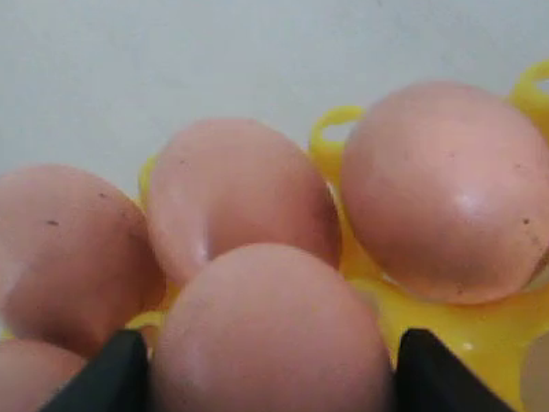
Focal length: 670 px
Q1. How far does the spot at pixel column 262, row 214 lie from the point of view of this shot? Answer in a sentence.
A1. In this image, the depth of the spot at pixel column 262, row 214 is roughly 13.7 centimeters.

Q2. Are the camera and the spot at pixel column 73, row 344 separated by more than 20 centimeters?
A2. Nope.

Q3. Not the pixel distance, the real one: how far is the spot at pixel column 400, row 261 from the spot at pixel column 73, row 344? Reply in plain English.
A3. Straight-line distance, the spot at pixel column 400, row 261 to the spot at pixel column 73, row 344: 7.8 centimeters.

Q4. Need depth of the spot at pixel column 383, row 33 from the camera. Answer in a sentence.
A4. Measured from the camera, the spot at pixel column 383, row 33 is 23.4 centimeters away.

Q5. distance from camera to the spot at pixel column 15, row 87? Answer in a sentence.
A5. Relative to the camera, the spot at pixel column 15, row 87 sits at a depth of 28.4 centimeters.

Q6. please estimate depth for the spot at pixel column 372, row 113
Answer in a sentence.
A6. The camera is separated from the spot at pixel column 372, row 113 by 13.5 centimeters.

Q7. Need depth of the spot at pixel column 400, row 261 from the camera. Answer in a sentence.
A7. Looking through the camera, the spot at pixel column 400, row 261 is about 13.2 centimeters away.

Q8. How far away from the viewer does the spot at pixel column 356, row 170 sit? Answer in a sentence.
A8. The distance from the camera to the spot at pixel column 356, row 170 is 13.2 centimeters.

